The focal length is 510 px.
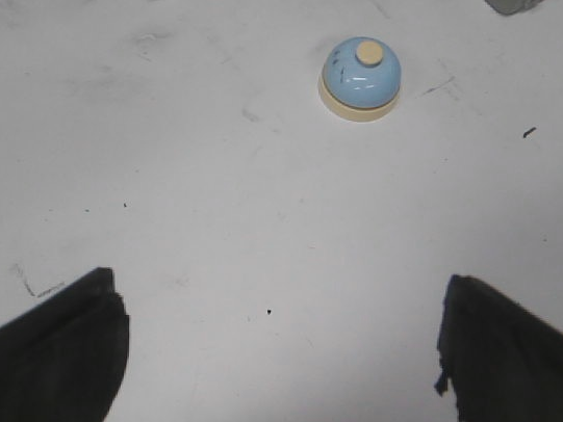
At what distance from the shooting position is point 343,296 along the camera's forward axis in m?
0.34

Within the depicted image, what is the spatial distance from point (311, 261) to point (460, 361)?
0.799ft

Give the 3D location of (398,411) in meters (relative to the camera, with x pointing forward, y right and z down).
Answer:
(0.311, 0.070, 0.120)

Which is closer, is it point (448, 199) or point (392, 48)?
point (448, 199)

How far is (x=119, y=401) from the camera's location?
30.1 cm

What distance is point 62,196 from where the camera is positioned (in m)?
0.35

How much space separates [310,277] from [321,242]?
0.03m

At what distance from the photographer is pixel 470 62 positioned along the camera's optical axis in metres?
0.42

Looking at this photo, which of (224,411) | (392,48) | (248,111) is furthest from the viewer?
(392,48)

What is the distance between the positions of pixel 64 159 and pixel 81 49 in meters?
0.10

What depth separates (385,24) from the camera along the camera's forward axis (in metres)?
0.43

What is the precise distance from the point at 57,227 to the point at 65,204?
0.054ft

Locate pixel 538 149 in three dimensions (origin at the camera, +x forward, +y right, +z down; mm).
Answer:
(393, 199, -48)

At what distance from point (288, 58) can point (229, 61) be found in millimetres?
48

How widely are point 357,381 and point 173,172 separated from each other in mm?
186

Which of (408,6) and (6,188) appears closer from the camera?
(6,188)

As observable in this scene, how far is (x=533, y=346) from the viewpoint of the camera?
3.13 inches

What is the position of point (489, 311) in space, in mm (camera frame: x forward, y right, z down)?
(91, 37, 18)

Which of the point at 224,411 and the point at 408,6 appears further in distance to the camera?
the point at 408,6

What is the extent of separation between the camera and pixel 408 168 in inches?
14.84

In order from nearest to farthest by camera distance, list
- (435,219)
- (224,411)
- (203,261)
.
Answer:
(224,411)
(203,261)
(435,219)

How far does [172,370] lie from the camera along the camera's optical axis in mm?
311

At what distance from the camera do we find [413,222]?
0.36 m
